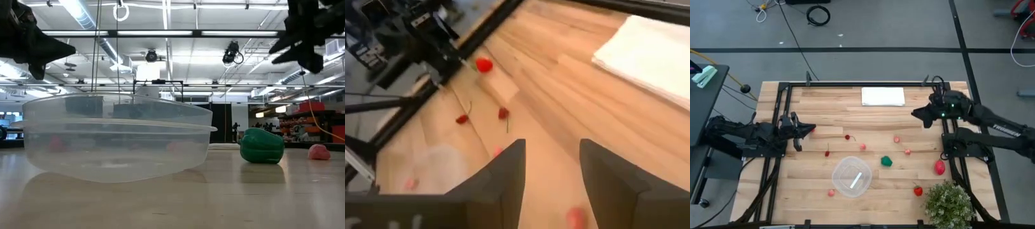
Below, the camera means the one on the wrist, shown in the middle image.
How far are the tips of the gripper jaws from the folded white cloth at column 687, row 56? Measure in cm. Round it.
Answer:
around 30 centimetres
